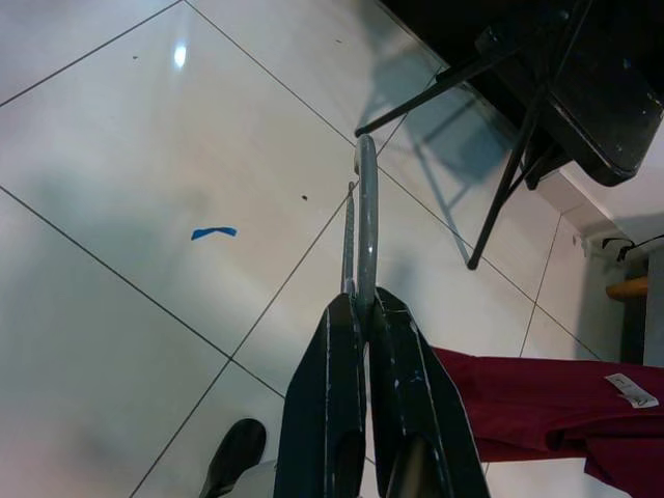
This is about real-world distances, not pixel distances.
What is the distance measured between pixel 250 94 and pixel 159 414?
0.654 m

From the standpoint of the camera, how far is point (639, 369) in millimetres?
483

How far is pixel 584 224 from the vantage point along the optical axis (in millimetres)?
1226

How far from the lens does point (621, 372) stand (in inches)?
19.14

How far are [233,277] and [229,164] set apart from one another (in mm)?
234

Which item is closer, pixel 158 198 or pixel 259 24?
pixel 158 198

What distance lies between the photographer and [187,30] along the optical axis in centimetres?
90.0

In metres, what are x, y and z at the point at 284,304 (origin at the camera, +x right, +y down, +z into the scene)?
(-0.094, 0.108, 0.808)

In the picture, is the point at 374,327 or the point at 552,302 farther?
the point at 552,302

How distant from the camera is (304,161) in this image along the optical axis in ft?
3.054

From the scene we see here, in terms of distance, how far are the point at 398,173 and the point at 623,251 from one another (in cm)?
66.1

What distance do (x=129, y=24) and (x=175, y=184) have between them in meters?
0.352

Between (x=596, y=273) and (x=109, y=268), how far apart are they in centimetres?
125.8

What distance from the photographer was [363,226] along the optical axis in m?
0.108

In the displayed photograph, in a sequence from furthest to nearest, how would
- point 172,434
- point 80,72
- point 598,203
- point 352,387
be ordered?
point 598,203 > point 80,72 > point 172,434 > point 352,387

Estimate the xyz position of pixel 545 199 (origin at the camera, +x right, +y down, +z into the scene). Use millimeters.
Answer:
(619, -141, 1242)

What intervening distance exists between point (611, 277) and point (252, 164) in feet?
3.575

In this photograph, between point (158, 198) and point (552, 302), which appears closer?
point (158, 198)

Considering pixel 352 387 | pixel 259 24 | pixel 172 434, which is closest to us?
pixel 352 387

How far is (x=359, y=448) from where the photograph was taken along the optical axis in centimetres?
6.8

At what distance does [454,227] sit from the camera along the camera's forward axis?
1058 millimetres

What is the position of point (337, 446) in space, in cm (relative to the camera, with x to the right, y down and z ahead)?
(0.1, 3.0, 6.5)

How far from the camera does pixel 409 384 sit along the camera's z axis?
0.235ft
